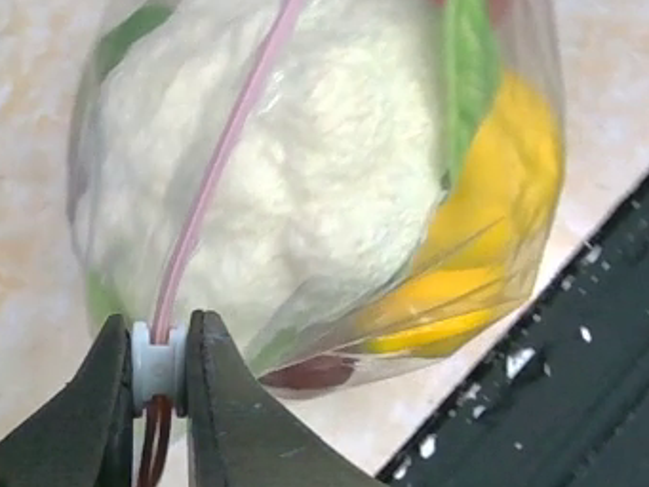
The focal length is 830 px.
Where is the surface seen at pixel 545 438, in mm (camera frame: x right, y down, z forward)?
(102, 93, 419)

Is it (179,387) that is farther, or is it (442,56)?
(442,56)

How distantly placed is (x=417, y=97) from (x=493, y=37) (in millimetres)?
35

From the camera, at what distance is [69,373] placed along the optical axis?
15.86 inches

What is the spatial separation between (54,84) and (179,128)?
27.3cm

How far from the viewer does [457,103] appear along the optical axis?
0.211 meters

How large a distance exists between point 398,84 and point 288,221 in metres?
0.044

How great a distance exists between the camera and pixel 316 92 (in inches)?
7.57

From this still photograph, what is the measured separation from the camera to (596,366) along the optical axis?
16.88 inches

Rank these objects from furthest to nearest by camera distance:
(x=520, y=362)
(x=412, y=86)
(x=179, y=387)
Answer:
(x=520, y=362), (x=412, y=86), (x=179, y=387)

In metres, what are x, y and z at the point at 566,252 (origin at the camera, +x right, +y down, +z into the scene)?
(0.118, 0.004, 0.441)

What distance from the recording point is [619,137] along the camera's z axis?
1.498 ft

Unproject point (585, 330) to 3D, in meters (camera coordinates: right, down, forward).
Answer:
(0.124, 0.042, 0.433)

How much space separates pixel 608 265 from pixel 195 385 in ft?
1.189

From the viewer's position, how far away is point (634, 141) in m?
0.457

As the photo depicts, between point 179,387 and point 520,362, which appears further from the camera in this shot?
point 520,362

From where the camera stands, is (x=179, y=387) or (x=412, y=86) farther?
(x=412, y=86)

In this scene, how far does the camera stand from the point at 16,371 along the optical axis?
1.311 feet

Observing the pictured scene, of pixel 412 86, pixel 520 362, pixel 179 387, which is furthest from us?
pixel 520 362

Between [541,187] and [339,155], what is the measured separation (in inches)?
3.22

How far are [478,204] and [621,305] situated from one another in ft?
0.751

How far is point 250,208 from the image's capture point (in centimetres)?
18.7

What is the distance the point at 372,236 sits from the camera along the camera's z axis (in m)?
0.195
